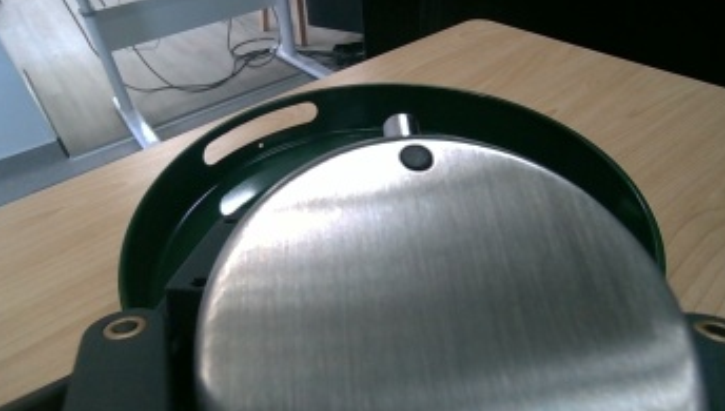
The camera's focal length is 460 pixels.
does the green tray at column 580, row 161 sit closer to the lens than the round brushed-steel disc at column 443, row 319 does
No
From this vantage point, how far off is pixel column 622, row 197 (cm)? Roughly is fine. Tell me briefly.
The scene depth at pixel column 622, row 197 is 28 cm.
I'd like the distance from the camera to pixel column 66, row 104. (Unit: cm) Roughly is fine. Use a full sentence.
Relative to the camera, pixel column 66, row 104 sits at a depth of 191 cm.
